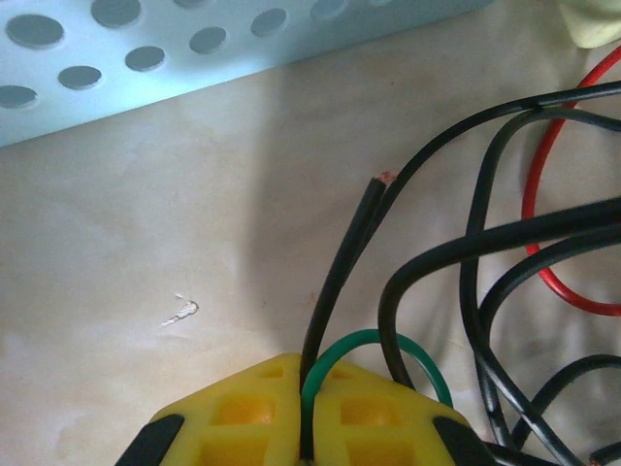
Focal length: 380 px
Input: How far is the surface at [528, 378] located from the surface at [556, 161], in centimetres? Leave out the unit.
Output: 6.3
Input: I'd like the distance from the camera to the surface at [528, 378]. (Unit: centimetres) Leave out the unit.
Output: 10.1
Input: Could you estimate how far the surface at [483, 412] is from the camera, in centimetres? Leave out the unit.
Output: 9.9
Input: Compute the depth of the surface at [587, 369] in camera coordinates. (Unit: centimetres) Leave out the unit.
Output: 10.0
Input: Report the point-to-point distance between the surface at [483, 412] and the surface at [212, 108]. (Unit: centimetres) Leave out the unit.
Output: 11.0
